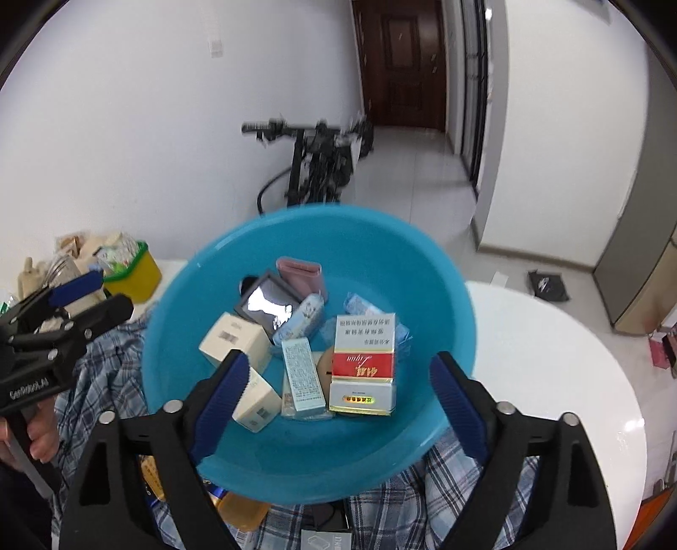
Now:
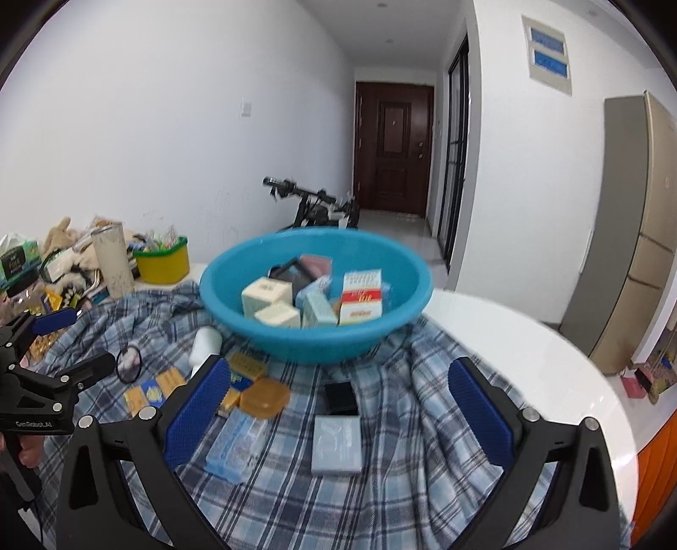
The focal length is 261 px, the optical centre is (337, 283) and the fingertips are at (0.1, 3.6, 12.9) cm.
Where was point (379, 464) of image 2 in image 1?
out of view
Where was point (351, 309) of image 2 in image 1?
[345, 387]
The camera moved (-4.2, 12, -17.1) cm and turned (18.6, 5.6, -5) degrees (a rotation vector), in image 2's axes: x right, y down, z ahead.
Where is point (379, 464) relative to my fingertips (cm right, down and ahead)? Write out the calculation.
Match in image 1: out of view, so can't triangulate
Depth by eye ≈ 18.6 cm
Right of the camera ≈ 3.7 cm
Down from the camera ≈ 15.9 cm
From the fingertips = (right, down, depth) − fingertips = (3.7, 15.9, 18.6) − (0.1, 3.6, 12.9) = (3.6, 12.3, 5.7) cm
Is that point where the fingertips would close? no
